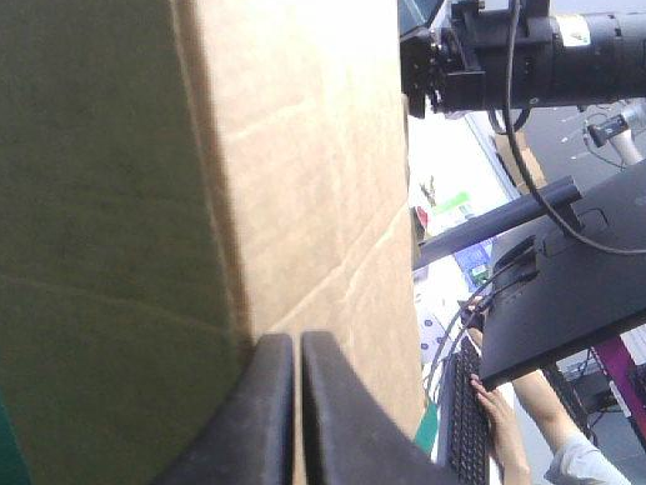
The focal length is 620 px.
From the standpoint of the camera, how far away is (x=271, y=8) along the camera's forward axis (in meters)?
0.11

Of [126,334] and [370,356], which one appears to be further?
[370,356]

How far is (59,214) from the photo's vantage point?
0.391 feet

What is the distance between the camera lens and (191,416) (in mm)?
125

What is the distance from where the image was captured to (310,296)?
0.14 meters

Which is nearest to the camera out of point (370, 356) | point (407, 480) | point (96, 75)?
point (407, 480)

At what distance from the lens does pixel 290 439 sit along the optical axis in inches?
3.98

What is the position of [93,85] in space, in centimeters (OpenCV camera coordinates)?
(-3.9, -2.7, 10.3)

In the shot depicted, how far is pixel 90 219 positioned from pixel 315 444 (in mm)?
61

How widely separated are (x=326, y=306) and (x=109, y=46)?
7.5cm

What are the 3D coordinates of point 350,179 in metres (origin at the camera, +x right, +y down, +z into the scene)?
(0.007, -0.016, 0.157)

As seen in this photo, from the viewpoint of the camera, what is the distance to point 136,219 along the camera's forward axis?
0.11 metres

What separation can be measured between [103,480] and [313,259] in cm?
7.5

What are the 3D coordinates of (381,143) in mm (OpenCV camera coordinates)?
(17, -29, 180)

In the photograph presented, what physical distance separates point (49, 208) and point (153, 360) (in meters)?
0.04

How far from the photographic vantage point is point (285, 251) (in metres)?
0.12

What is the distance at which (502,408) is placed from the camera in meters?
0.99

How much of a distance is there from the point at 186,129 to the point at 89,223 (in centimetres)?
3.3

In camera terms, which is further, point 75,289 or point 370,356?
point 370,356

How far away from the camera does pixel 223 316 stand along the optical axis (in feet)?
0.36

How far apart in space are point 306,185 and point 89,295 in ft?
0.17

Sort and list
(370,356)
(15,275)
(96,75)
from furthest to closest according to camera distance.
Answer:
(370,356) → (15,275) → (96,75)
